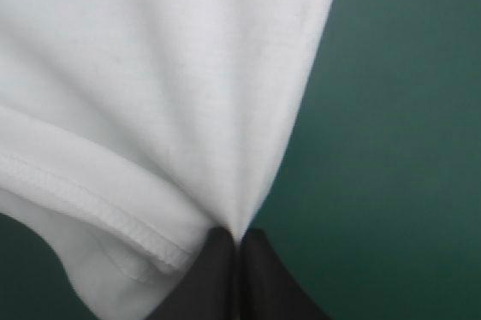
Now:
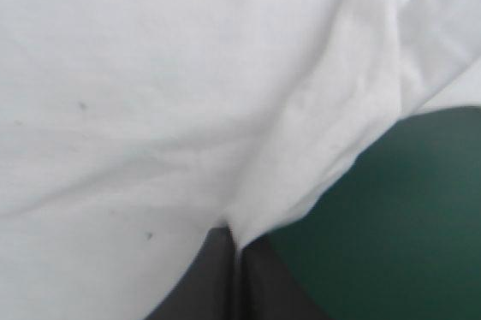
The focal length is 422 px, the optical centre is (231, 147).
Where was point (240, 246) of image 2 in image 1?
on the gripper
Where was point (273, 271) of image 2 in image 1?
on the gripper
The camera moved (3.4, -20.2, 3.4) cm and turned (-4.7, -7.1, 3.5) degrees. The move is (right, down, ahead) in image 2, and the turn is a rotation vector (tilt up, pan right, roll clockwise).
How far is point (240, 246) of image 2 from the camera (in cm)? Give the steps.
In image 1: it moves with the camera, so can't triangulate
Estimated depth ≈ 10.6 cm
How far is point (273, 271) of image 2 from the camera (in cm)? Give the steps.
In image 1: it moves with the camera, so can't triangulate
Estimated depth ≈ 9.3 cm
